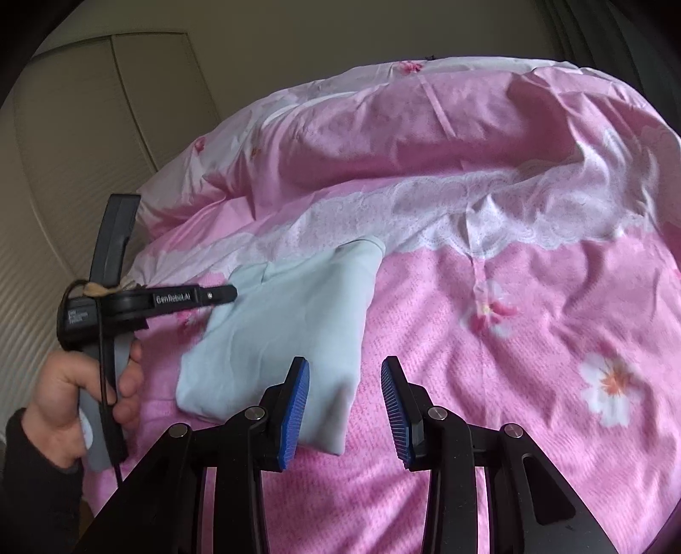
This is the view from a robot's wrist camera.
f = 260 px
Which is closer to the camera if you compare point x=380, y=211 and point x=331, y=356?
1: point x=331, y=356 2: point x=380, y=211
1: point x=331, y=356
Range to point x=372, y=229?
1: 48.8 cm 2: 77.2 cm 3: 19.5 cm 4: 30.9 cm
4: 30.9 cm
What's the spatial distance between point x=331, y=356 and point x=380, y=211?
1: 103.6 cm 2: 60.4 cm 3: 35.2 cm 4: 20.5 cm
4: 20.5 cm
What distance separates point x=443, y=427 from the camera?
1: 10.1 cm 2: 3.3 cm 3: 4.8 cm 4: 6.9 cm
4: 6.9 cm
Is it point x=318, y=229 or point x=230, y=375 that's farther from the camera?
1: point x=318, y=229 2: point x=230, y=375
1: point x=318, y=229
For this image, determine the depth of point x=208, y=240.
1: 46.2 cm 2: 144.2 cm 3: 81.6 cm 4: 26.2 cm
1: 46.2 cm
